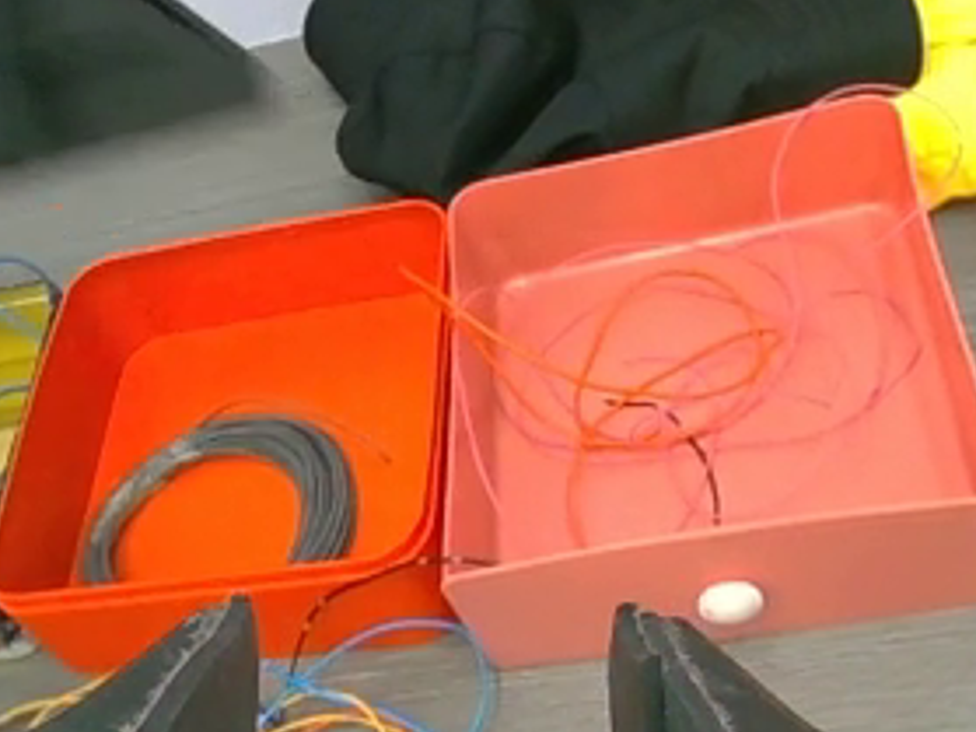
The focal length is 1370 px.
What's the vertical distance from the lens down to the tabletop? It's 438 millimeters up.
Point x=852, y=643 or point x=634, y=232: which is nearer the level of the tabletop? It's point x=852, y=643.
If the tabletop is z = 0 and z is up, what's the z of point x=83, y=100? It's 269 millimeters up.
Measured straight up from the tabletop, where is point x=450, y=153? Its height is 57 millimeters.
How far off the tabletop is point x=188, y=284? It's 34 millimeters up.
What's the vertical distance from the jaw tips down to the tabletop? I'd estimate 312 millimeters.
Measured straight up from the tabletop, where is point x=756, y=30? Its height is 57 millimeters.
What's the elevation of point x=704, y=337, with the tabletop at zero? Its height is 0 millimeters.
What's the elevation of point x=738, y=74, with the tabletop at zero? Its height is 53 millimeters.
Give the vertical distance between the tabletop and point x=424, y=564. It's 42 millimeters up.
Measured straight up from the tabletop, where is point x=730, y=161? It's 48 millimeters up.
